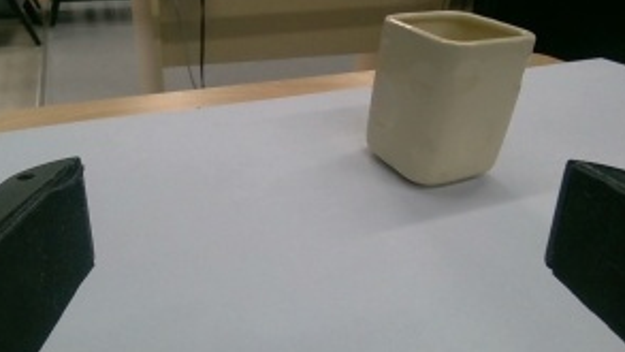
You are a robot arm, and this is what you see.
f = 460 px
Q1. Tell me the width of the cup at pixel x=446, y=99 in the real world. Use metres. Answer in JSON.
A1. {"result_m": 0.098}

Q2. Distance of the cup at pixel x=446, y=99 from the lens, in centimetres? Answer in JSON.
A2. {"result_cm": 29.7}

